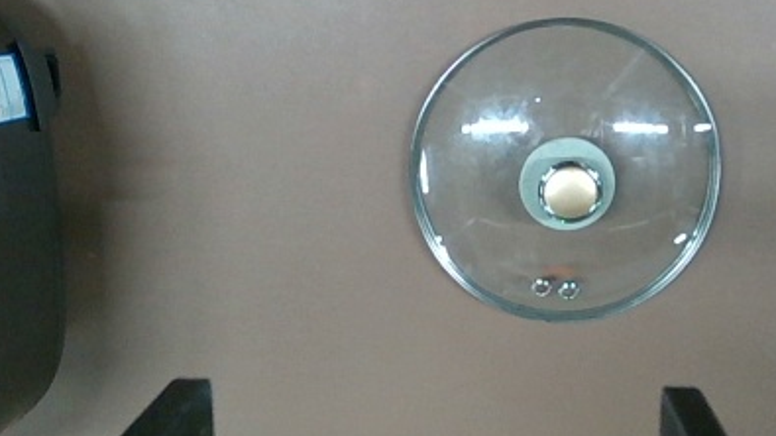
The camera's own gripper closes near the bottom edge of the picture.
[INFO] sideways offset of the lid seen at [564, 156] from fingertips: right: 0.07 m
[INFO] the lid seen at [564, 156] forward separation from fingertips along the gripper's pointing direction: 0.39 m
